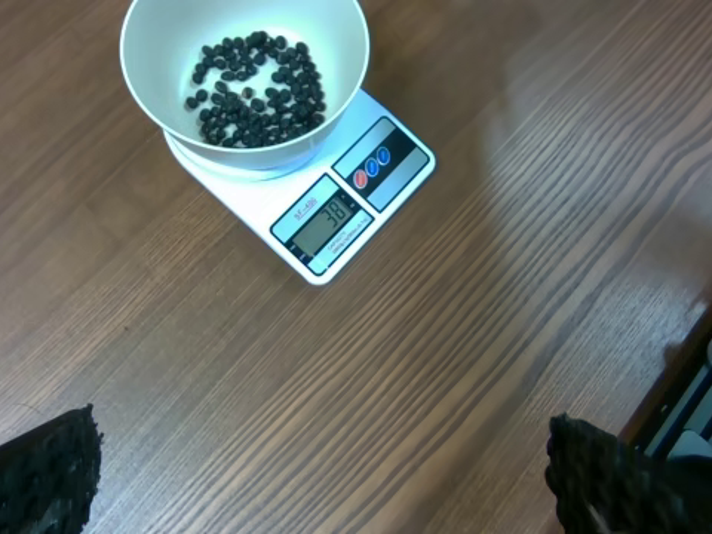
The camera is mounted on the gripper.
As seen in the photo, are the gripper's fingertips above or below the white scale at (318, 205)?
below

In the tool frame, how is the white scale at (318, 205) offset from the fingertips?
left 0.5 inches, down 2.0 inches and forward 11.6 inches

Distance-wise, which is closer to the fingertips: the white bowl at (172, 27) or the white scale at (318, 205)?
the white scale

